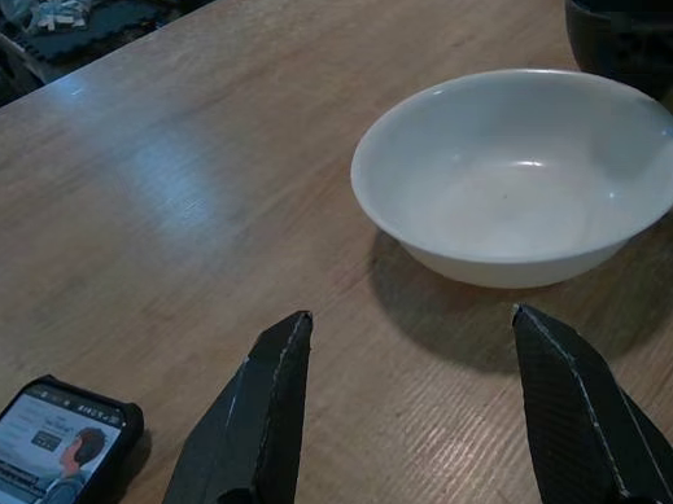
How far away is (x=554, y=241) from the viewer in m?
0.27

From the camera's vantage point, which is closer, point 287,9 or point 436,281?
point 436,281

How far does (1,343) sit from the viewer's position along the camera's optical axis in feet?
1.03

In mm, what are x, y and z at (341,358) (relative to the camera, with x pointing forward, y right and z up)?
(260, 3, -52)

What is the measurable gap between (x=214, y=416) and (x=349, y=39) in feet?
1.63

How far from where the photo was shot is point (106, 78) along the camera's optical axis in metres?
0.56

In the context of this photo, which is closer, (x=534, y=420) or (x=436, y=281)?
(x=534, y=420)

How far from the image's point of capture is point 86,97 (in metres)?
0.54

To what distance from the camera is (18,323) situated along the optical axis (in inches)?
12.80

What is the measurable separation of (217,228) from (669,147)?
0.26 metres

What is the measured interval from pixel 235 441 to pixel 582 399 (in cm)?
4.9

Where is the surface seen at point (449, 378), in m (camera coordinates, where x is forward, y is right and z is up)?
(0.240, 0.052, -0.058)

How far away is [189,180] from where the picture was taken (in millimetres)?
397

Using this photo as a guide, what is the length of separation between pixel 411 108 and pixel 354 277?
103 millimetres

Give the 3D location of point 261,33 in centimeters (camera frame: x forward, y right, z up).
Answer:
(56.8, -7.8, 23.0)

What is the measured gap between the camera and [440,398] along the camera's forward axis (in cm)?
23.4

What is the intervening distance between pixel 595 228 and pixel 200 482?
25.5 centimetres

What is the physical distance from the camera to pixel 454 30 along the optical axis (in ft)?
1.59

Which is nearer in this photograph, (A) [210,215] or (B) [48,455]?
(B) [48,455]

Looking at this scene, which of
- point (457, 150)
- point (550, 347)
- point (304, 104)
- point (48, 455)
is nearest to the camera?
point (550, 347)

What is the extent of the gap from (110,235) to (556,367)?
0.34m

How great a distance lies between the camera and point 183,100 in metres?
0.49

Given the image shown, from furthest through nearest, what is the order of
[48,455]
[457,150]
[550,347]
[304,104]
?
[304,104], [457,150], [48,455], [550,347]
